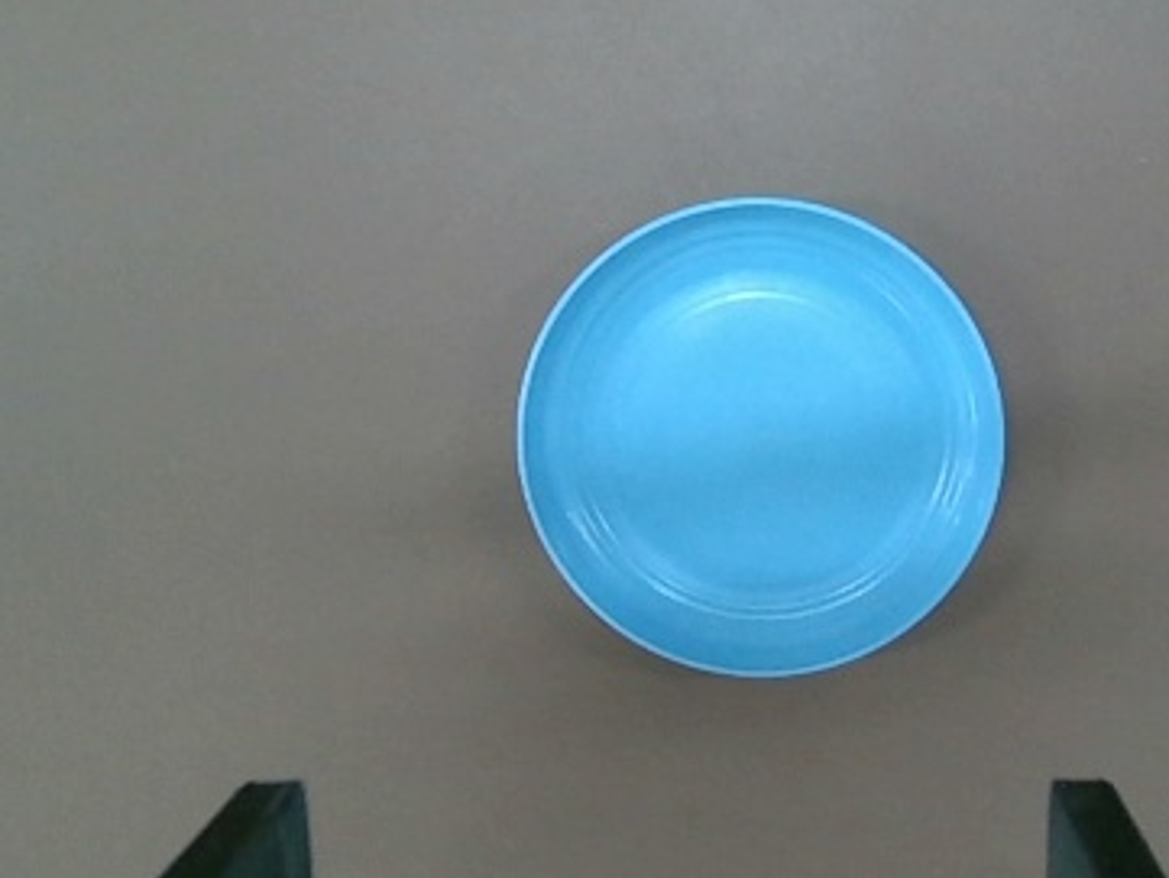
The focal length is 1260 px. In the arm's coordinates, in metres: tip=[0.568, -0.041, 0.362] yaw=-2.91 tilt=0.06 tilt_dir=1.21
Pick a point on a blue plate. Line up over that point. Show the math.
Blue plate: pixel (762, 403)
Where the gripper would land: (766, 364)
Error right in the picture: about -0.002 m
Error up in the picture: about -0.017 m
Picture right, in the arm's axes = (cos(yaw), sin(yaw)) = (cos(-2.91), sin(-2.91)) = (-0.973, -0.230)
Picture up, in the arm's axes = (-sin(yaw), cos(yaw)) = (0.230, -0.973)
Move = error right * picture right + error up * picture up = -0.002 * (-0.973, -0.230) + (-0.017) * (0.230, -0.973) = (-0.002, 0.017) m
Goal = tip + move = (0.568, -0.041) + (-0.002, 0.017) = (0.566, -0.024) m
Distance to move = sqrt((-0.002)^2 + 0.017^2) = 0.017 m
Lined up to begin with (within 0.02 m)? 0.017 < 0.02, so yes
